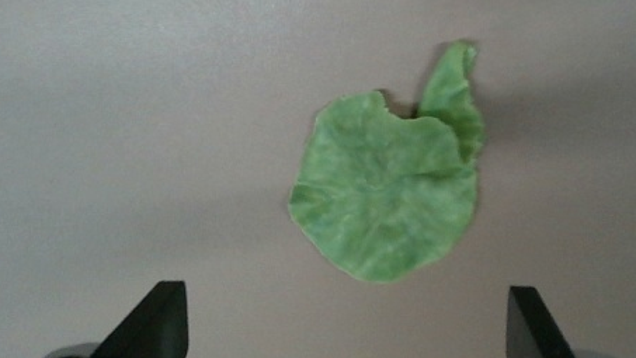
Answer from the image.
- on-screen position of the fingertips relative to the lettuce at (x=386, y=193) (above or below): below
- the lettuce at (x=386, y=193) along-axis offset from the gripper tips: 16cm
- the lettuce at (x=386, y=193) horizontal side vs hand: right
